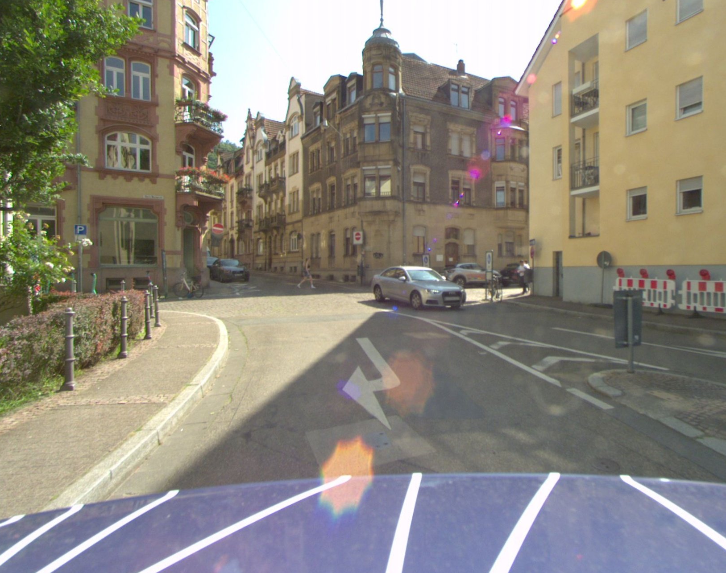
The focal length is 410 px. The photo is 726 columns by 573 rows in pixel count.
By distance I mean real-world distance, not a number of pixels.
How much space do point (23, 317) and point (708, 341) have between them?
14.0 metres

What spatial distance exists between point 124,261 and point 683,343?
23827 mm

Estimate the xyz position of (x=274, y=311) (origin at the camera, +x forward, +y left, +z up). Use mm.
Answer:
(14423, 2887, -845)

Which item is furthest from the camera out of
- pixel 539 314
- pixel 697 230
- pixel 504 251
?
pixel 504 251

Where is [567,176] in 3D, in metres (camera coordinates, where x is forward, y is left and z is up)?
(14.32, -7.79, 4.14)

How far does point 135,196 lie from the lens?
2048 centimetres

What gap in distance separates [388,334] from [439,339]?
135 centimetres

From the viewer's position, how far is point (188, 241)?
22.9 meters

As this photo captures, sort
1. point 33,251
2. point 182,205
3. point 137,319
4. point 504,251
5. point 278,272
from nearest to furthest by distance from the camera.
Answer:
point 137,319, point 33,251, point 182,205, point 504,251, point 278,272

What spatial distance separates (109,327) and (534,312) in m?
12.0

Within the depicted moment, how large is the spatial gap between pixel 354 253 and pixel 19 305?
20837 mm

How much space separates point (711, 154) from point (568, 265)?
19.0 ft

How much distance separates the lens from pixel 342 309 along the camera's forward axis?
14.5 m

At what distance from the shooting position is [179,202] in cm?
2107

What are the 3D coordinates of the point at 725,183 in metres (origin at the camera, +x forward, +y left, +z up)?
(9.31, -9.48, 2.69)

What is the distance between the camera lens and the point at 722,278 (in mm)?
9531

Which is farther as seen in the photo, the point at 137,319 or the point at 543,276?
the point at 543,276

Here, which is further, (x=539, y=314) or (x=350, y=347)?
(x=539, y=314)

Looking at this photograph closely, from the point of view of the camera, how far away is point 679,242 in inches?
414

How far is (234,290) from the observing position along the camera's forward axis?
77.2 feet

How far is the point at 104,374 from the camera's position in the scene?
20.9 feet

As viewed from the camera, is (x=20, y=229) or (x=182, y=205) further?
(x=182, y=205)

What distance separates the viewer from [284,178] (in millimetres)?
38281
